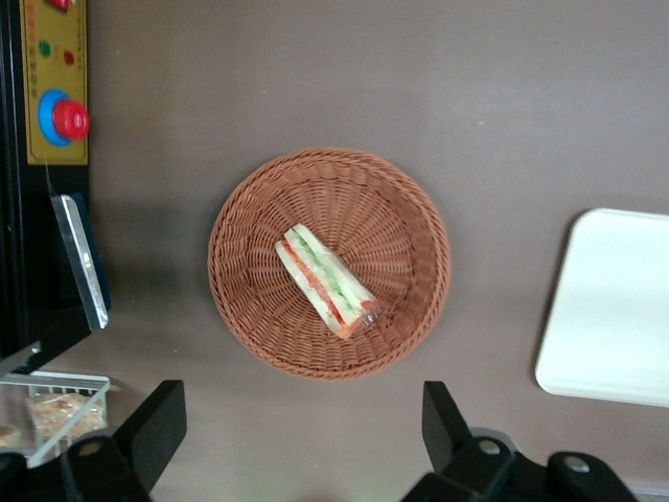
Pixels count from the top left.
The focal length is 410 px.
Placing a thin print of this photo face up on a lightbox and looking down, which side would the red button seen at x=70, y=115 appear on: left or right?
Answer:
left
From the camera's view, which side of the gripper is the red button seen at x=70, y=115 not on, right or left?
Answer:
right
